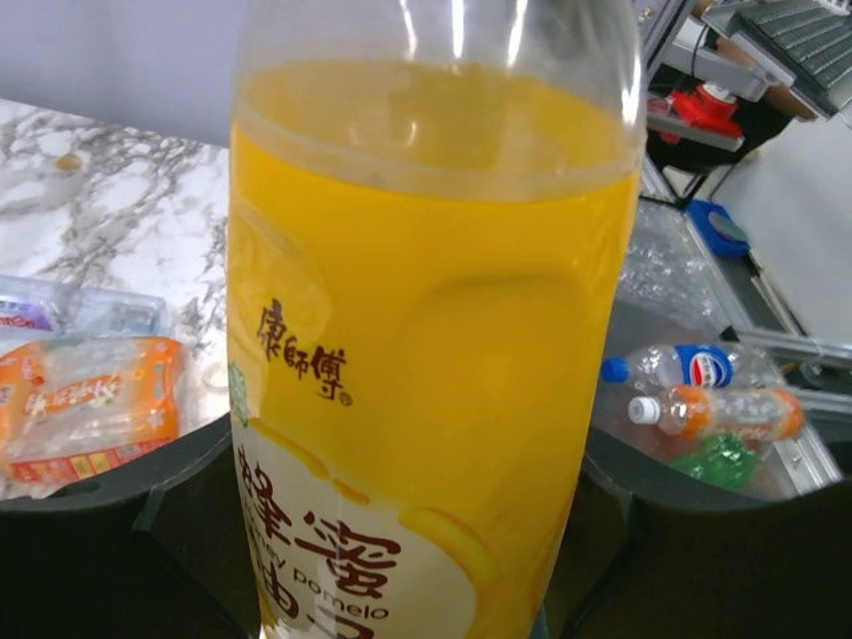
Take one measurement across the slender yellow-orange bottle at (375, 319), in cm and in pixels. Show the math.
Physical size ≈ 5.4 cm
Opposite edges: (228, 319), (607, 319)
Apparent size = 607 - 228 = 379 px
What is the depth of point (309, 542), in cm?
7.6
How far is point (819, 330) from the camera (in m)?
2.265
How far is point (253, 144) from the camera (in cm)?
6.3
